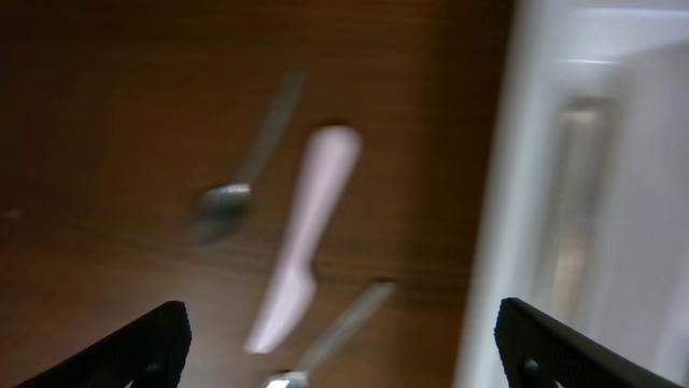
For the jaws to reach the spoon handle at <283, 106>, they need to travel 39 mm left, 25 mm up and 154 mm forward.
